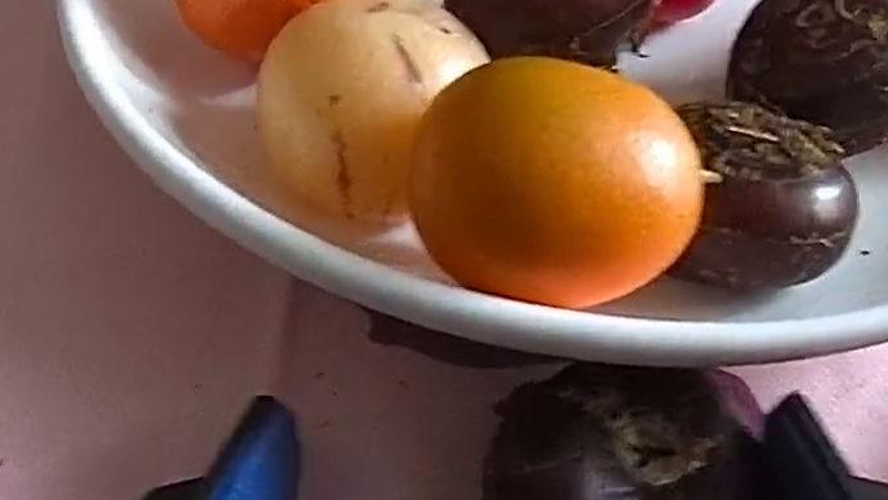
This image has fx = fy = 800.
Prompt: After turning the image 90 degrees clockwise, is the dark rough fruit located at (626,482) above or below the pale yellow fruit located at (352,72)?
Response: below

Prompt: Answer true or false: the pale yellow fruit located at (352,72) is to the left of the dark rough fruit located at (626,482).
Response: true

